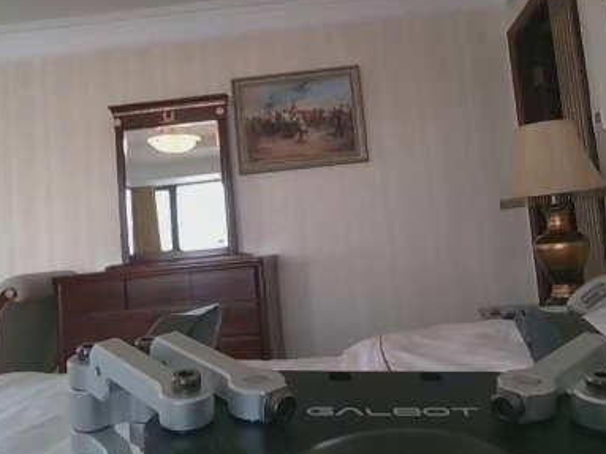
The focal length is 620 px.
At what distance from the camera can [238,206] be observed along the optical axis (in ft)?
12.141

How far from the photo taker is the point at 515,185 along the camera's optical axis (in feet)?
7.652

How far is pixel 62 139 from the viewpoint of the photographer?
3.810 metres

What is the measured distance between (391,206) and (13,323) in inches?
81.67

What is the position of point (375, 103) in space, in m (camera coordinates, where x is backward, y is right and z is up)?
(-3.621, 0.434, 0.734)

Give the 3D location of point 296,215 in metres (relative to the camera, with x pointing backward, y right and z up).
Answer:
(-3.665, -0.032, 0.071)

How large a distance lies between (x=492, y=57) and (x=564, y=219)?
1597 mm

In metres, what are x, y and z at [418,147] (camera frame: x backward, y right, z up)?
(-3.593, 0.680, 0.467)

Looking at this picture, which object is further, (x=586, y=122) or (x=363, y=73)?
(x=363, y=73)

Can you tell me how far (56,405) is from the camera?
4.666 feet

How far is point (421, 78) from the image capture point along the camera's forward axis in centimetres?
359.3

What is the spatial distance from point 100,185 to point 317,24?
5.318ft

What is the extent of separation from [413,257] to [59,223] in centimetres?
211.2

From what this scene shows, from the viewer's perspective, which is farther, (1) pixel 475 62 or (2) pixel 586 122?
(1) pixel 475 62

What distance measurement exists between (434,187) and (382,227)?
382 mm

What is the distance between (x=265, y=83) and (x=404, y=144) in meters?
0.908

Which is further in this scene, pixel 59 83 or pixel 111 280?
pixel 59 83

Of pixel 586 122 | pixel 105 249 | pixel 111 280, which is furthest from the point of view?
pixel 105 249

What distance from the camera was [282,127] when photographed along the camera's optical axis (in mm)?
3669

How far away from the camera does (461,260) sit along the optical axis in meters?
3.559

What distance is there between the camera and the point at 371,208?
3619 mm

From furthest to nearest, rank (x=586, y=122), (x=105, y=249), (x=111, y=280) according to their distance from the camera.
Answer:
(x=105, y=249) → (x=111, y=280) → (x=586, y=122)

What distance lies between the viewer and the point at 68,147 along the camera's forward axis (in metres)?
3.804
